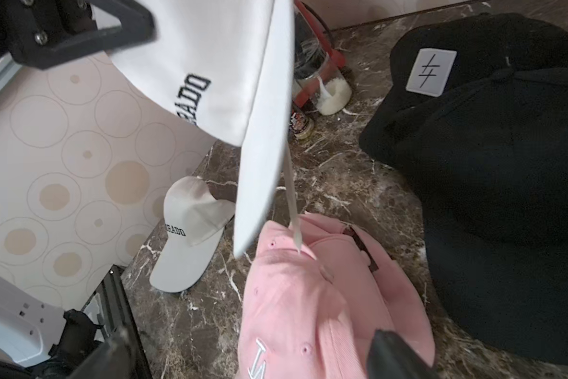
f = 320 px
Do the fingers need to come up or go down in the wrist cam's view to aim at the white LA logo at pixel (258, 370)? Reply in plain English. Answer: Looks like down.
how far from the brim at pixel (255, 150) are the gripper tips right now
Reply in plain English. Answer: It's 9.0 centimetres.
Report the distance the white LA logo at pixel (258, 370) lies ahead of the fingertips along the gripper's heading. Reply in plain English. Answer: Approximately 9.9 centimetres.
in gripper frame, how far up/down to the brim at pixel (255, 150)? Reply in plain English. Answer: Move the gripper 2.1 centimetres up.
